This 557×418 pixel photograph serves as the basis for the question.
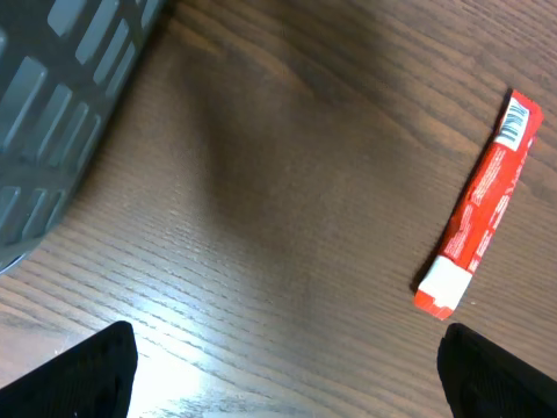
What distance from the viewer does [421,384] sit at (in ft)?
0.782

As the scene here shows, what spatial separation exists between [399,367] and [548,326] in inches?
4.31

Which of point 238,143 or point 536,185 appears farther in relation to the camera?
point 536,185

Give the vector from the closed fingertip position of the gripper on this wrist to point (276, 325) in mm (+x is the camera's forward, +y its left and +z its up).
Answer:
(132, 2, -36)

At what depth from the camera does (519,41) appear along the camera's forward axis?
253mm

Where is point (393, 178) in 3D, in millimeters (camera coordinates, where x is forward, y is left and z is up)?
(239, -74, 20)

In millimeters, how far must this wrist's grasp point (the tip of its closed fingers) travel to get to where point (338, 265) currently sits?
143

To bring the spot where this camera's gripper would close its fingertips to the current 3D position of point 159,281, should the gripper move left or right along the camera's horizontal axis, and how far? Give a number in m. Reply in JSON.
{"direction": "left", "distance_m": 0.070}

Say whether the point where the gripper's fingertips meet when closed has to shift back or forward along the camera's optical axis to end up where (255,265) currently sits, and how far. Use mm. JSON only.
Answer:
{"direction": "forward", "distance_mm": 131}

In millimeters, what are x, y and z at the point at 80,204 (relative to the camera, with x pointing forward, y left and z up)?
(215, 112, 2)

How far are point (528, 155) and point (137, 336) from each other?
27.6 centimetres

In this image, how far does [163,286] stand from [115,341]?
137mm

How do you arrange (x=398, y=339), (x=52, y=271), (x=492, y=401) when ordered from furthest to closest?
(x=398, y=339), (x=52, y=271), (x=492, y=401)

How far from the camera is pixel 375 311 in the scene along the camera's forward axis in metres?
0.235

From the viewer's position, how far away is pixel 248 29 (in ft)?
0.752

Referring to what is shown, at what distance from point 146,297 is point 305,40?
0.182m

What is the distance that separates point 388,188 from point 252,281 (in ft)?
0.337

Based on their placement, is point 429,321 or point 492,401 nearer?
point 492,401

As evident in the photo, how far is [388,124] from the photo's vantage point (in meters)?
0.239

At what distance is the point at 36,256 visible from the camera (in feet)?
0.692

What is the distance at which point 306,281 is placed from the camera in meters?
0.230

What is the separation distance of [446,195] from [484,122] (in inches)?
2.24

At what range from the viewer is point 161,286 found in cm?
22.0

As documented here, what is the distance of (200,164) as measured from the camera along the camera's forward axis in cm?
22.4

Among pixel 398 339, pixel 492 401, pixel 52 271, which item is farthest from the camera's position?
pixel 398 339

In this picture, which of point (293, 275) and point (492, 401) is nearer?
point (492, 401)

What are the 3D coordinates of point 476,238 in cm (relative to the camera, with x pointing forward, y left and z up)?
(23.4, -12.4, -1.9)
